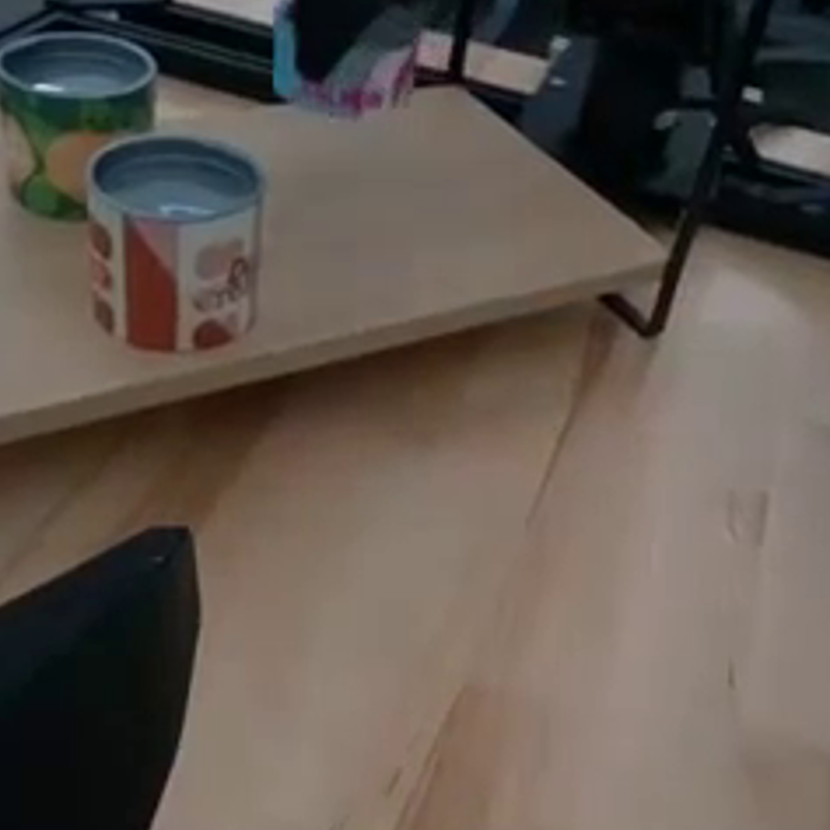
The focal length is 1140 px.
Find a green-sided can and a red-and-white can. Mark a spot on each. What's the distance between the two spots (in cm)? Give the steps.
Green-sided can: at (78, 120), depth ≈ 45.1 cm
Red-and-white can: at (180, 239), depth ≈ 39.1 cm
Gap across the image ≈ 8.0 cm
Depth gap = 45.1 − 39.1 = 6.0 cm
Distance = √(gap across the image² + depth gap²) = √(8.0² + 6.0²) = 10.0 cm
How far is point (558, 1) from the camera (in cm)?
62.6
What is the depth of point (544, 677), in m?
0.384
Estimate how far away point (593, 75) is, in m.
0.641
